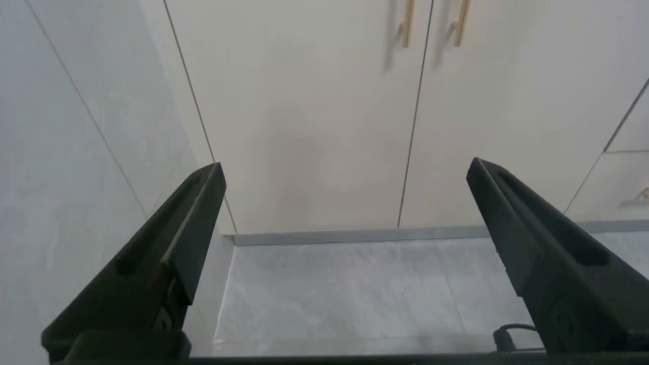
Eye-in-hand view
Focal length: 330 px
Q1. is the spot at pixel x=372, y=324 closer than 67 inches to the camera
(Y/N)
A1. Y

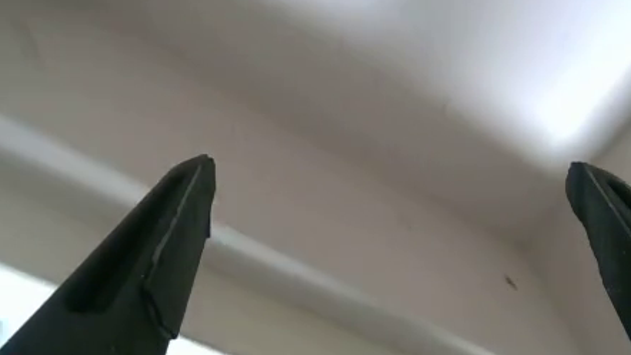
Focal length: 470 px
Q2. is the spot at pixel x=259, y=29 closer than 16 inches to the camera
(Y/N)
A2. Y

